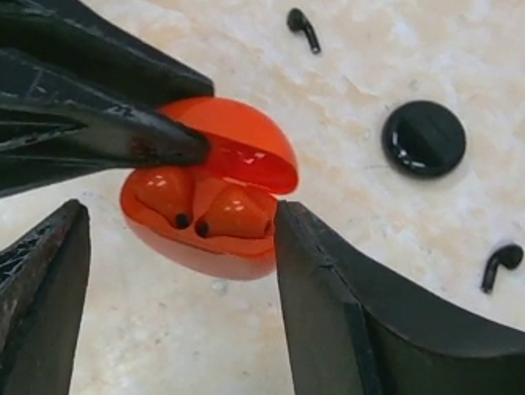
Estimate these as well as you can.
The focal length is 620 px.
How far away along the pointing direction is the small orange earbud @ 164,189 from the gripper fingertips?

0.6 inches

Is the black disc on the left or right of the gripper as seen in the photo?

right

Robot, how far forward along the gripper's pointing direction is the black disc from your fingertips?

5.9 inches

